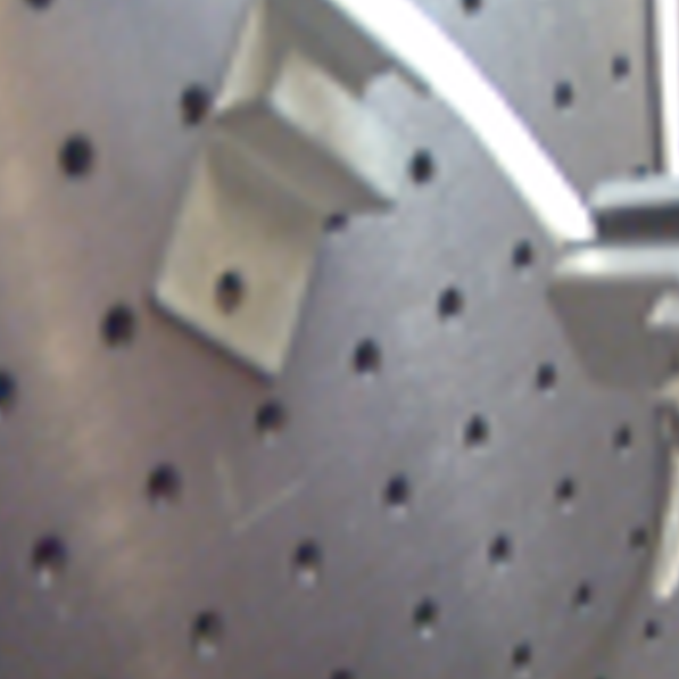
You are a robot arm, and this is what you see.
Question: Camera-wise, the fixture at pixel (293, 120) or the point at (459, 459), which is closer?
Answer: fixture at pixel (293, 120)

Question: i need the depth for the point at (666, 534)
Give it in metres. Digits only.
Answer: 0.236

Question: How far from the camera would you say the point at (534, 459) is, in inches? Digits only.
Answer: 8.3

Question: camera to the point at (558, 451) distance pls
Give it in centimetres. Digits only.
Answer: 21.6

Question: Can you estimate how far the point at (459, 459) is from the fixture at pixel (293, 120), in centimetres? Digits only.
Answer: 8.2

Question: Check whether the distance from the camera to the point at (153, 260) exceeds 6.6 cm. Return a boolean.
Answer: true

